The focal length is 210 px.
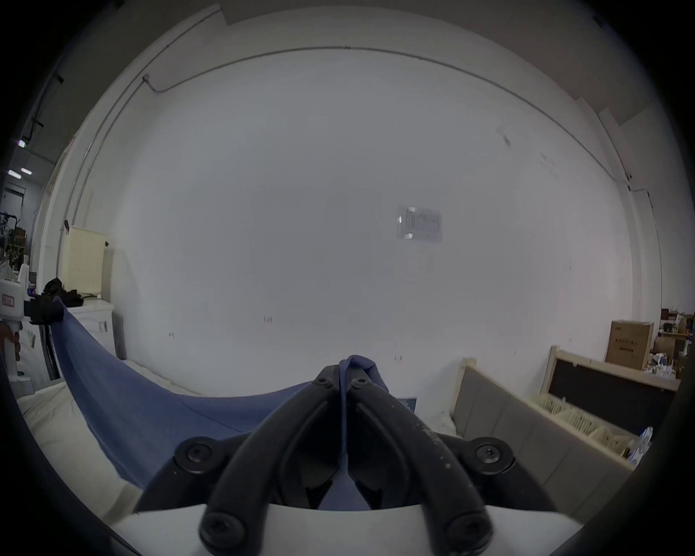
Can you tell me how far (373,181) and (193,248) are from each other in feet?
3.298

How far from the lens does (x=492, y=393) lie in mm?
557

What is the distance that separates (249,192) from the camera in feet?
2.995

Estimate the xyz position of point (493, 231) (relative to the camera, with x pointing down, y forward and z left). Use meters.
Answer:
(-0.256, 0.926, -0.799)

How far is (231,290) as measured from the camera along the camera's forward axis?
35.14 inches

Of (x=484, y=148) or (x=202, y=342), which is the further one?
(x=484, y=148)

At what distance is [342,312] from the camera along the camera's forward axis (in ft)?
2.944

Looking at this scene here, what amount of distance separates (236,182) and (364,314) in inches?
37.12

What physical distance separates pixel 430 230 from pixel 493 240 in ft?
1.307

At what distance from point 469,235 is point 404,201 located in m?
0.381

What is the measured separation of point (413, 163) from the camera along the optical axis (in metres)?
0.937

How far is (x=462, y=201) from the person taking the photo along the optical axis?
932 millimetres

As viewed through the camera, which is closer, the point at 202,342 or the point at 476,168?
the point at 202,342

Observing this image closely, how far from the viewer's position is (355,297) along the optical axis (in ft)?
2.957

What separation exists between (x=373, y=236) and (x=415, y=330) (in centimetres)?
47.3

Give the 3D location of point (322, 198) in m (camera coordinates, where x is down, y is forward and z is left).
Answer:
(-0.377, 0.918, 0.118)

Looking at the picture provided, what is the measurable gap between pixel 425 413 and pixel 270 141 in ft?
5.545

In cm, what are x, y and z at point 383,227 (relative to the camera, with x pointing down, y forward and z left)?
(-23.3, 91.7, -16.4)

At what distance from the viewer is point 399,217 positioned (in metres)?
0.921

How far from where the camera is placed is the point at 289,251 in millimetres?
905
